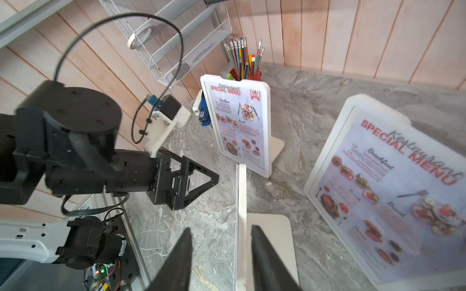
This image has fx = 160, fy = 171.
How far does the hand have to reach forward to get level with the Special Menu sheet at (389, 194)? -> 8 cm.
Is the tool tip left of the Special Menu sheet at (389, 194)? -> Yes.
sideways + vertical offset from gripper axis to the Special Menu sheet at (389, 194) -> 19 cm to the right, 4 cm down.
